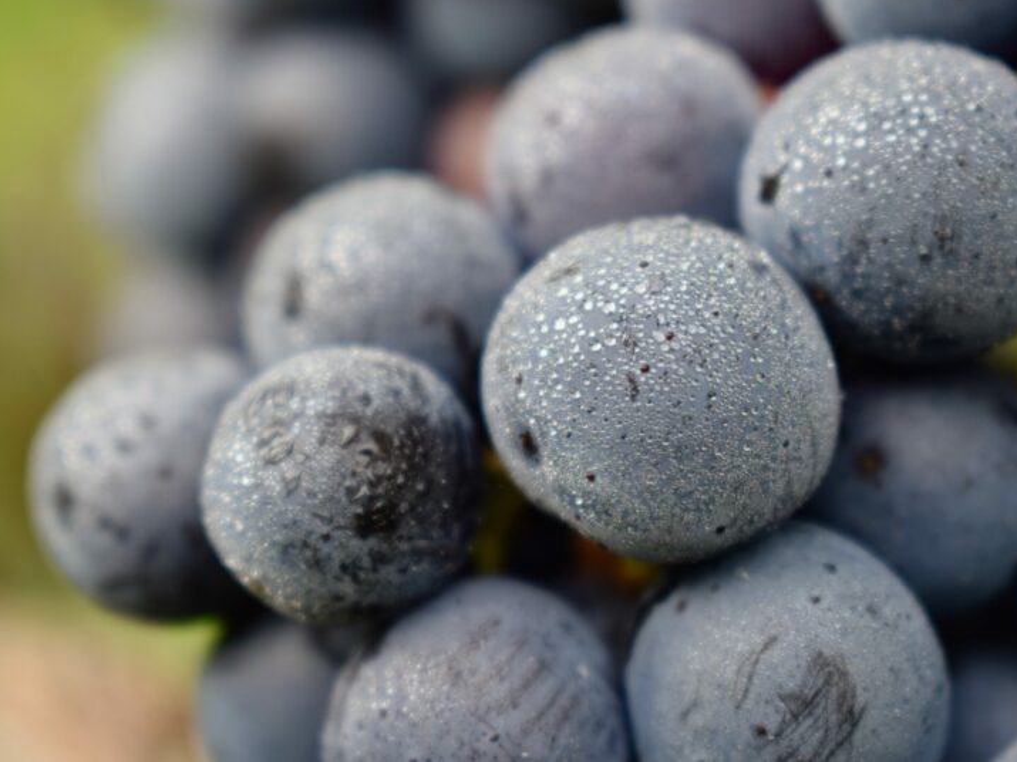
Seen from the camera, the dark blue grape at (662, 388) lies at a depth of 7.1 cm.
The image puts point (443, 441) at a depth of 7.7 cm.
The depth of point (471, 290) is 8.3 cm.
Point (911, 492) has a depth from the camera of 7.8 cm.
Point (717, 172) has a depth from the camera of 8.4 cm.
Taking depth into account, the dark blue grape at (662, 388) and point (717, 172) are 1.7 cm apart.
